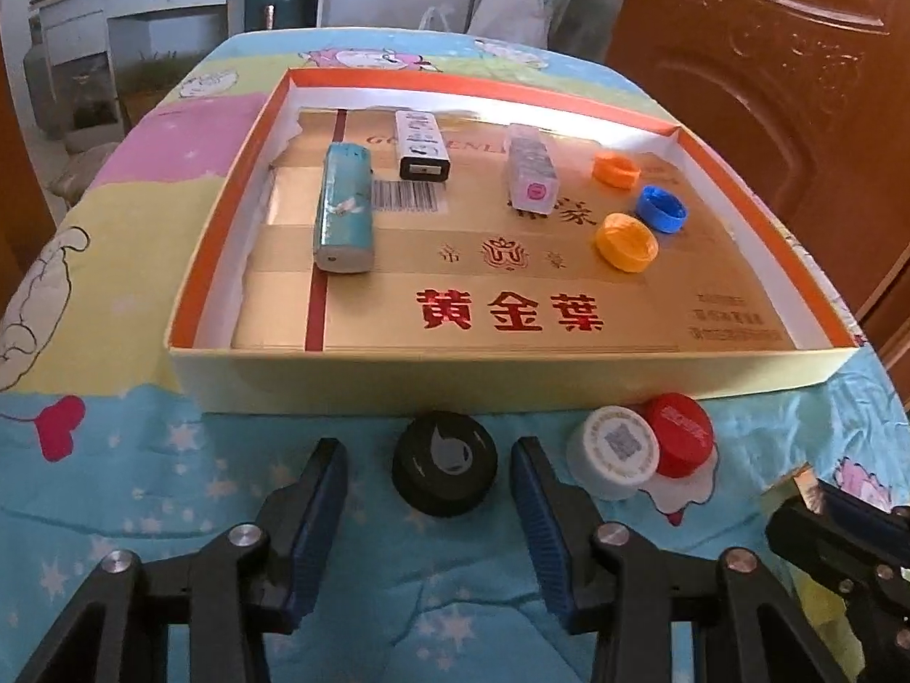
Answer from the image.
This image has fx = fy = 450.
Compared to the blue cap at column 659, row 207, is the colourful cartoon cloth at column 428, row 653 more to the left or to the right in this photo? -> left
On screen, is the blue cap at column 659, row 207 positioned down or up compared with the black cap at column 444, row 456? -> up
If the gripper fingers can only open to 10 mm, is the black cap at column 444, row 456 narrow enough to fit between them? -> no
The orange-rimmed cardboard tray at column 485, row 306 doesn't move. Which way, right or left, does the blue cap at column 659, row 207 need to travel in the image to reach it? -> left
